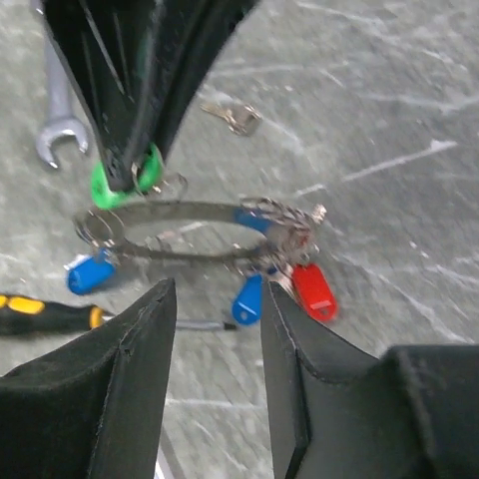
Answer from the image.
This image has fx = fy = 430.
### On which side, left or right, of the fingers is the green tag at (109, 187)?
left

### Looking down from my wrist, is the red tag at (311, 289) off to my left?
no

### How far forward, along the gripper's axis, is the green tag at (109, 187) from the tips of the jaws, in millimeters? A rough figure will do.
54 mm

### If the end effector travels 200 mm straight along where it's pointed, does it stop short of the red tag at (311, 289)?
no

